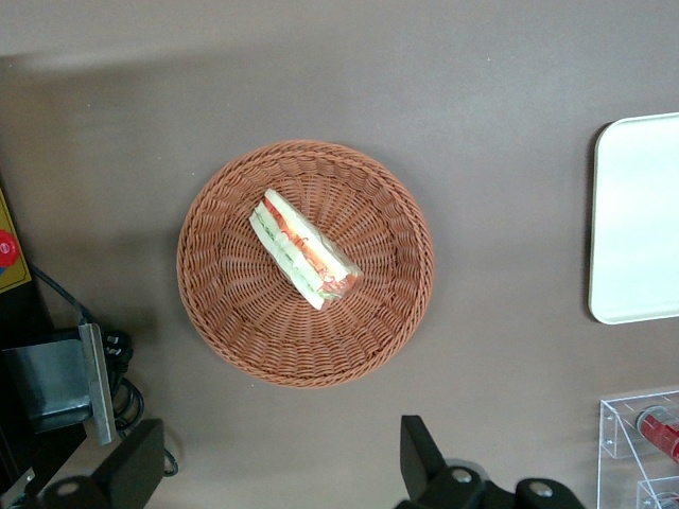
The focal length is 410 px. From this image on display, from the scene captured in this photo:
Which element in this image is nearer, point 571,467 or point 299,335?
point 299,335

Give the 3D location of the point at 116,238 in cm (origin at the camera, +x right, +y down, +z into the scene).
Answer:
(-27.9, -2.7, 50.5)

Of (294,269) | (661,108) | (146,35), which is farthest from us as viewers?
(661,108)

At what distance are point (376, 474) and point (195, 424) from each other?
0.888 ft

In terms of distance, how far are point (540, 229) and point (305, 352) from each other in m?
0.340

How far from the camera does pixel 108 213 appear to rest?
1.633 ft

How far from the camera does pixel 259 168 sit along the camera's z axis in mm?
452

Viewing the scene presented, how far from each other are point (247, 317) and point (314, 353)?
97 mm

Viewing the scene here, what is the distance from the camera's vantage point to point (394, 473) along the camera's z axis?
0.604 metres

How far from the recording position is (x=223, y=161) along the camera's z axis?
0.487 metres

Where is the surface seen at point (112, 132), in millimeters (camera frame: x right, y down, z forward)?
(-267, -149, 475)

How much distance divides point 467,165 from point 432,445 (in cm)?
43.4

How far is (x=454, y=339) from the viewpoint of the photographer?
1.823ft

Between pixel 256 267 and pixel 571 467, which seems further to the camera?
pixel 571 467

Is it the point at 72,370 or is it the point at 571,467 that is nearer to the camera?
the point at 72,370

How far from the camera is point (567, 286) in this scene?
54.4cm

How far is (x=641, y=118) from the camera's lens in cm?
49.1

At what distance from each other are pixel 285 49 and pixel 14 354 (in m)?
0.449

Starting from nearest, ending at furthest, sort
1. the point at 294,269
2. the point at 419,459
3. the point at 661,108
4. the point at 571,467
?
the point at 419,459 < the point at 294,269 < the point at 661,108 < the point at 571,467

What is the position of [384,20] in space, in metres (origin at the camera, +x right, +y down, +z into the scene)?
(0.047, -0.268, 0.458)

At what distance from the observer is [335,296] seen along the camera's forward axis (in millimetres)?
397

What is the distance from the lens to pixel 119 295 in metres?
0.523

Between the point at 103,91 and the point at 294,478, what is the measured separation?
0.567 m
